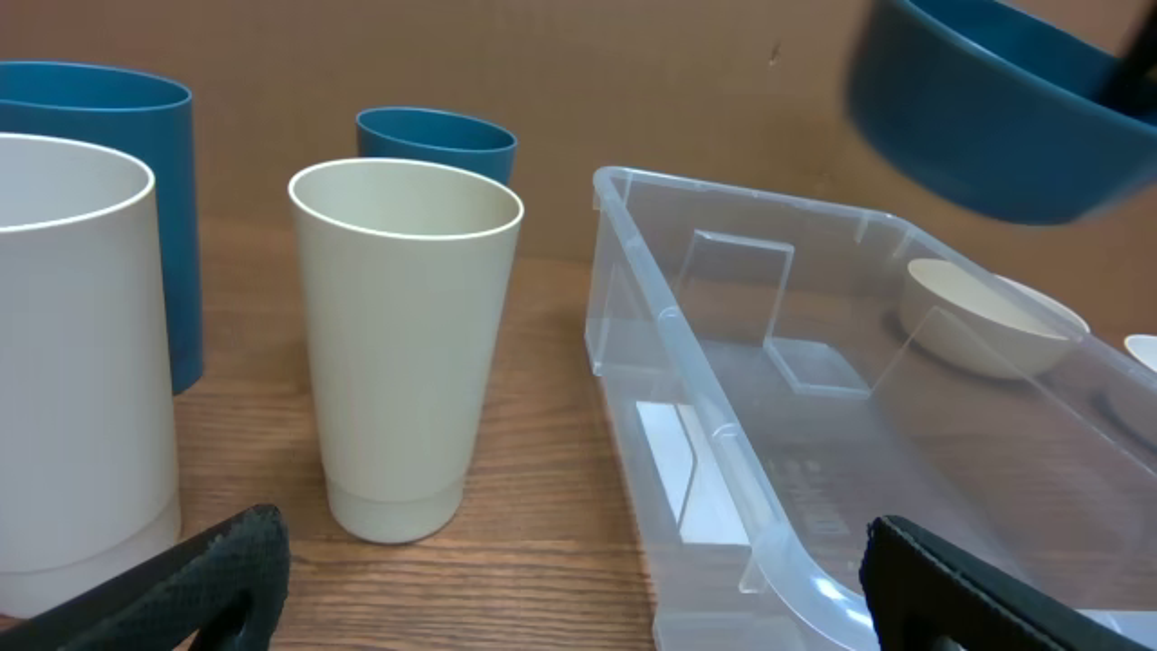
[INFO] the cream tumbler at (x=427, y=199) longest dimension: 0.178 meters.
[INFO] true width of the cream tumbler at (x=427, y=199): 0.074 meters.
